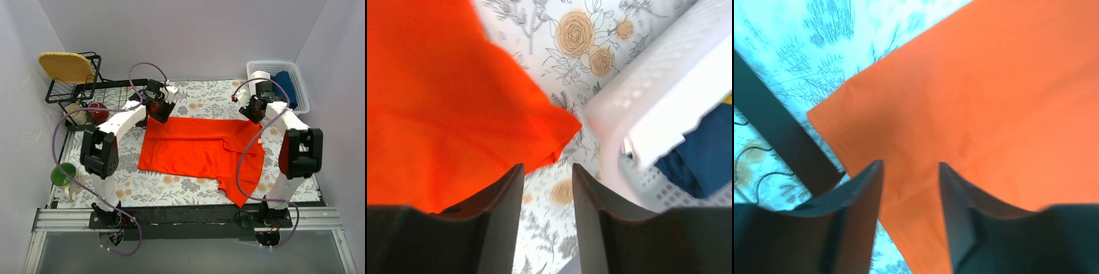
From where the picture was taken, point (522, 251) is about 30.2 centimetres away.
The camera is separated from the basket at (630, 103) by 15.8 centimetres.
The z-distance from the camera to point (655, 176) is 33.6 centimetres.
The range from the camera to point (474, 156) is 21.1 centimetres.
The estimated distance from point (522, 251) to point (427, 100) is 22.8 centimetres.
